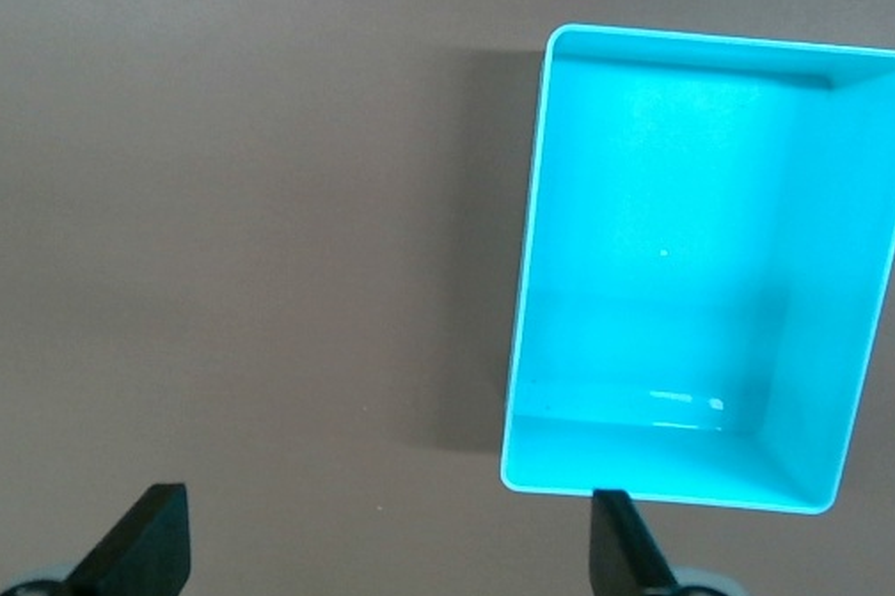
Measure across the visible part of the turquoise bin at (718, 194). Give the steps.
Physical span: about 25.2 cm
Opposite edges: (524, 250), (883, 289)
Span in pixels = sqrt((883 - 524)^2 + (289 - 250)^2) = 361 px
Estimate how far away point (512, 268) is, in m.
0.563
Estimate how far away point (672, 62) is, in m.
0.521
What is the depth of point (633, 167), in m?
0.544
